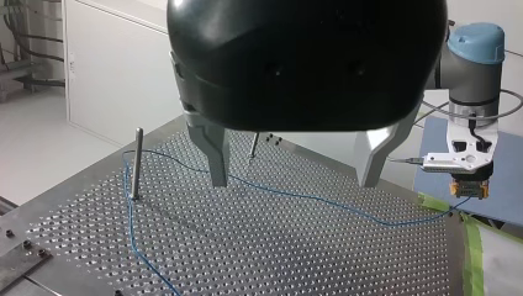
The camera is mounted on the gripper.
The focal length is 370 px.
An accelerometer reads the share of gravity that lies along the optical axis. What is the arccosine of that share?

61 degrees

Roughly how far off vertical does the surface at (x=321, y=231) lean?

90 degrees

